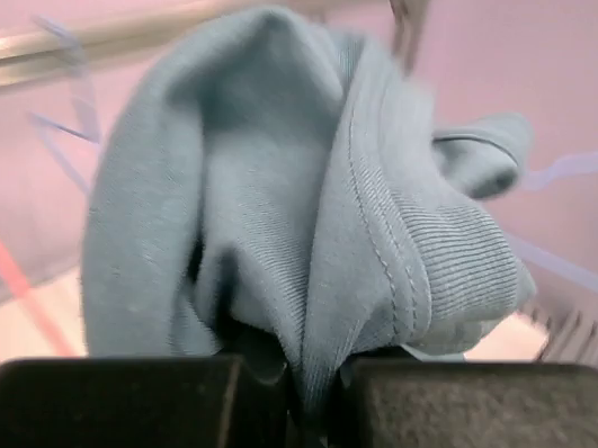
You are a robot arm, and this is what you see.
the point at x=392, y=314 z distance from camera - 8.4 centimetres
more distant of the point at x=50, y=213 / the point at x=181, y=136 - the point at x=50, y=213
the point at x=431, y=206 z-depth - 9.5 centimetres
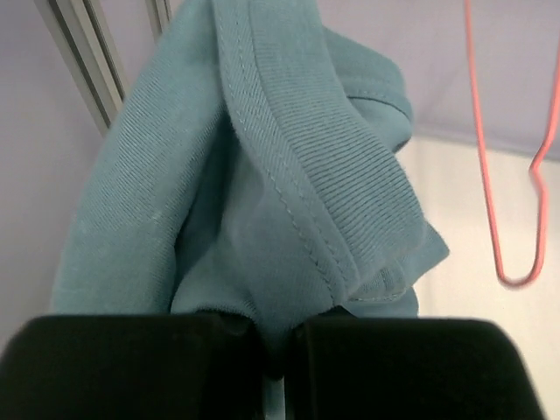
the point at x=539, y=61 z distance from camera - 56.8 centimetres
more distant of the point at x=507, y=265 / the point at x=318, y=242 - the point at x=507, y=265
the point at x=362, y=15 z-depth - 56.4 centimetres
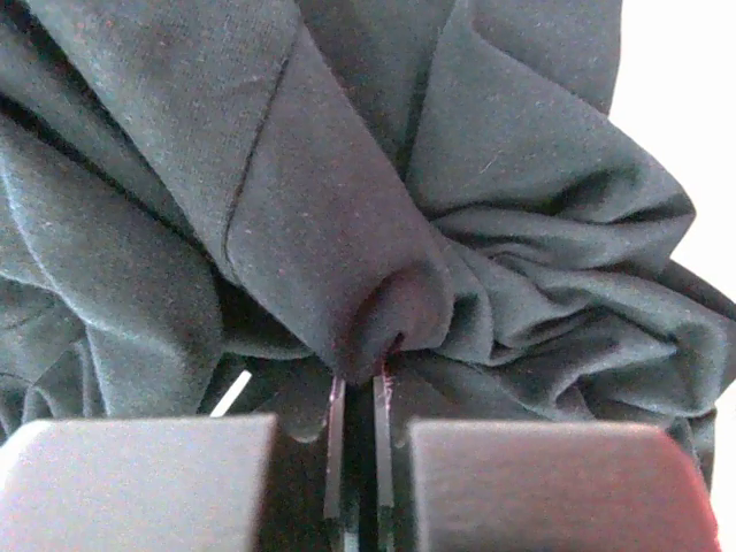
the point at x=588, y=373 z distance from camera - 13.6 centimetres
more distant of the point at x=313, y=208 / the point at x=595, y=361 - the point at x=595, y=361
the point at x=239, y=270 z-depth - 9.3 centimetres
